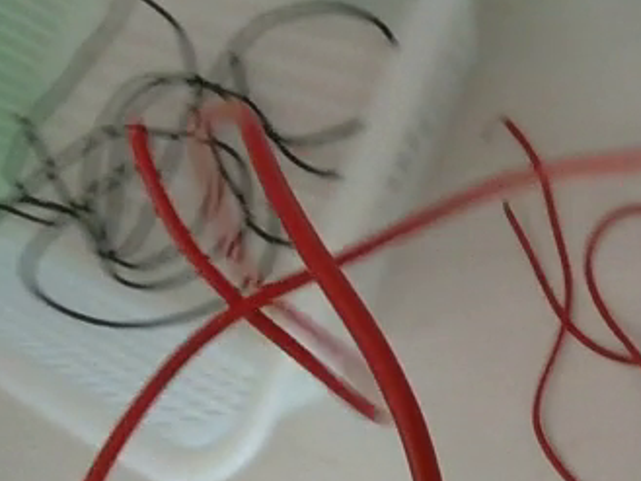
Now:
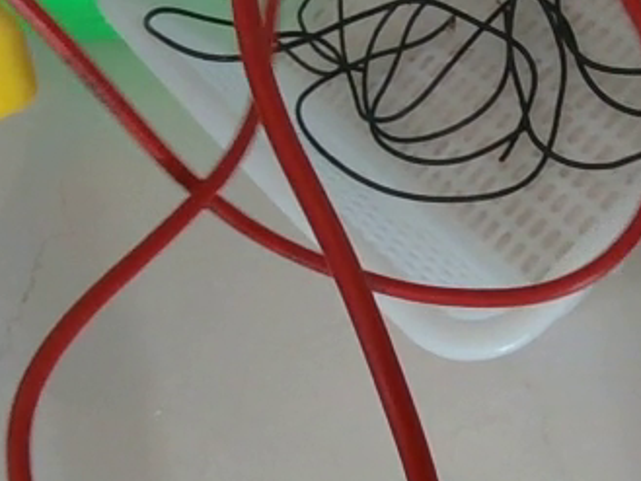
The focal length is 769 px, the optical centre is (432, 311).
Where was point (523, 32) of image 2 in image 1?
[218, 127]
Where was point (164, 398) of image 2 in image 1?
out of view
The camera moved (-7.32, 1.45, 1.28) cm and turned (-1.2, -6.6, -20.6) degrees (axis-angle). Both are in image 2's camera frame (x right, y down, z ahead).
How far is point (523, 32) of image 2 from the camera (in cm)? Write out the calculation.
Same point in image 1: (218, 127)
Lens distortion: small
Corrected for the turn = (218, 127) rotated by (1.2, 6.6, 20.6) degrees = (387, 67)
Parallax in x = 387 − 523 = -136 px
Pixels from centre = 387 − 432 = -45 px
Depth = (focal length × move right − pixels from centre × move ahead) ÷ parallax = (769 × (-7.32) − (-45) × 1.28) ÷ (-136) = (-5629.08 − (-57.6)) ÷ (-136) = -5571.48 ÷ (-136) = 41.0 cm
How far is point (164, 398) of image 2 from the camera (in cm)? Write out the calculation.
Same point in image 1: out of view, so can't triangulate
Depth by eye ≈ 45.3 cm
